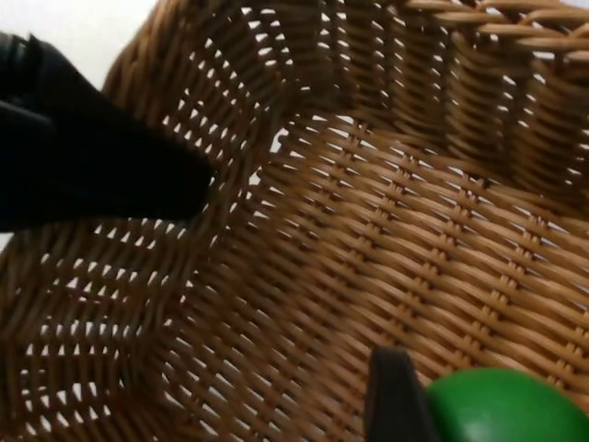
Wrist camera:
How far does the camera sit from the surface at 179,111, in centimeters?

The camera is 18.3cm from the surface at 179,111.

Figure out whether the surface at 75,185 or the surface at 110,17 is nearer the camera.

The surface at 75,185 is in front.

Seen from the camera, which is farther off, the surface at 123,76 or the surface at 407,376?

The surface at 123,76 sits farther back.

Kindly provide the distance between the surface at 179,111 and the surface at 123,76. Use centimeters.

About 2.6cm, straight-line.

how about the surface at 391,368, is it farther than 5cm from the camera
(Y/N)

Y

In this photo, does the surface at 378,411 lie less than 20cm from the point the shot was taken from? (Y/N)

Y

